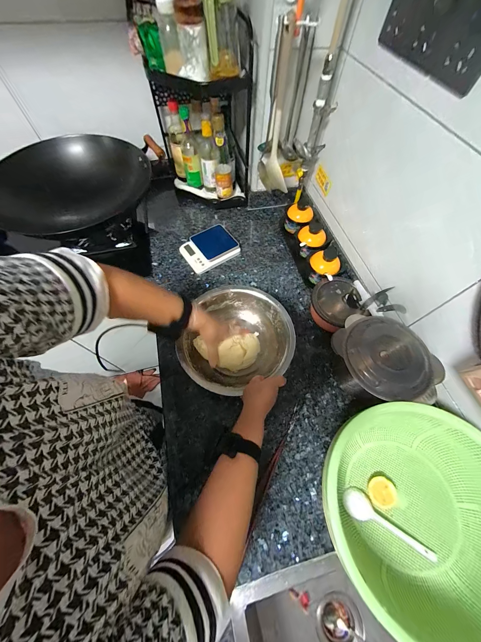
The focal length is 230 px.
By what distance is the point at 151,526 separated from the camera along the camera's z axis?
0.859ft

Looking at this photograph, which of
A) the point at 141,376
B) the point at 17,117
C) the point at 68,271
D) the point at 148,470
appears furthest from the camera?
the point at 141,376

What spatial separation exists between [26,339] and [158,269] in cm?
56.8

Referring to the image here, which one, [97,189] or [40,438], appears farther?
[97,189]

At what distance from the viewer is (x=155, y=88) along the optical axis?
0.711 m

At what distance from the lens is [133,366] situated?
4.256ft

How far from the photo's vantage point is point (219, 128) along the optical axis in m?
0.702

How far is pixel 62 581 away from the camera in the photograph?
167mm

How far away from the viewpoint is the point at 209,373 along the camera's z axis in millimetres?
582

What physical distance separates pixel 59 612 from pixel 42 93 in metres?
1.258

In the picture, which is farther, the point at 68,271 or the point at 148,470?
the point at 148,470

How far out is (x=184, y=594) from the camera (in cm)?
23.8

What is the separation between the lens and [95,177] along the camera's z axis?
30.85 inches

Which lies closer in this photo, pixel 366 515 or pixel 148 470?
pixel 148 470

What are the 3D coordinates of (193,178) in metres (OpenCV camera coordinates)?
(-0.184, -0.556, 0.883)

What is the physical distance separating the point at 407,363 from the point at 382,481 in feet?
0.796

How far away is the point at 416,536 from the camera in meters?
0.422

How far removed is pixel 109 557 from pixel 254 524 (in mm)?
343

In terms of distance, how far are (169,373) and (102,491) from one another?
1.132 feet

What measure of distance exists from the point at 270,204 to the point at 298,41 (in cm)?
41.7

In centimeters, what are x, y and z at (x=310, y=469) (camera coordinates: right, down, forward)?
(15.6, 32.9, 50.4)

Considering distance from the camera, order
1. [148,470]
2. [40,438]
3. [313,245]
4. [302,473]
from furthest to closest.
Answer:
[313,245] > [302,473] > [148,470] > [40,438]

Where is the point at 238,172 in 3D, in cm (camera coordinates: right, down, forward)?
(-0.7, -55.5, 84.6)
